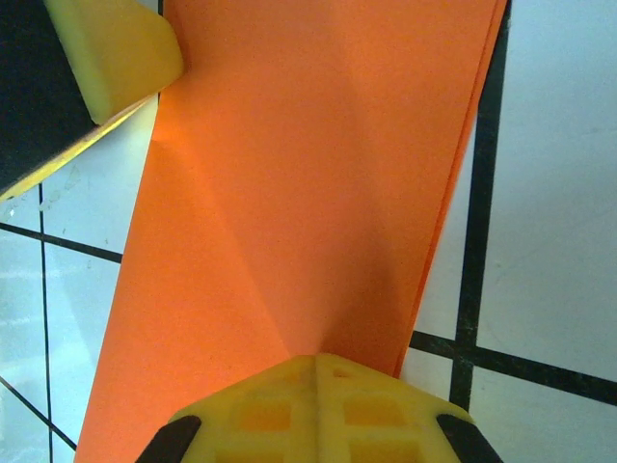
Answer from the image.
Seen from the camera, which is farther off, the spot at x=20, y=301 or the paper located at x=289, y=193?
spot at x=20, y=301
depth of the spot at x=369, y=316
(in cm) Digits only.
8.6
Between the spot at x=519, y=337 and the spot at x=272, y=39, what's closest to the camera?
spot at x=519, y=337
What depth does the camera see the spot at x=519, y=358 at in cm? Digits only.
6.9
